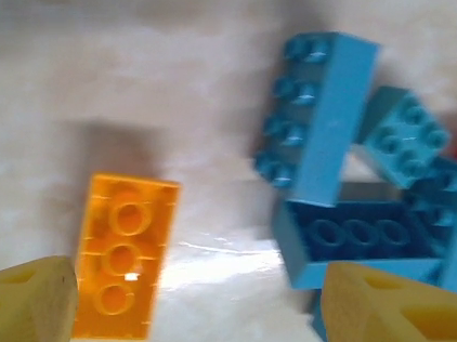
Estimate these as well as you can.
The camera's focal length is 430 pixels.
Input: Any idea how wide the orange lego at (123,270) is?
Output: 1.3 in
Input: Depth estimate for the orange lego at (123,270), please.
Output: 6.1 in
